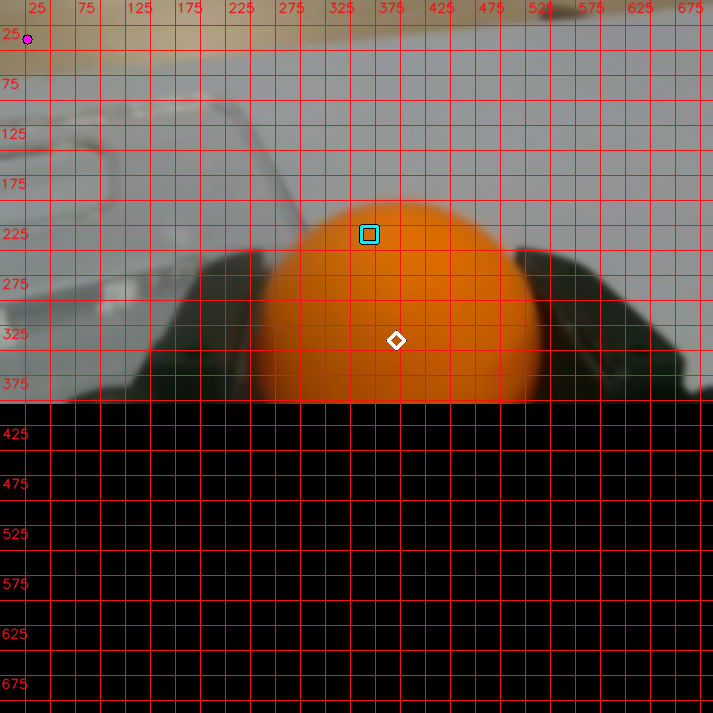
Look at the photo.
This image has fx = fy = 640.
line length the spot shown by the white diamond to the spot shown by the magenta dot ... 34 cm.
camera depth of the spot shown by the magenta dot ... 34 cm.
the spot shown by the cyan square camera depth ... 7 cm.
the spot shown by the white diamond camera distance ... 7 cm.
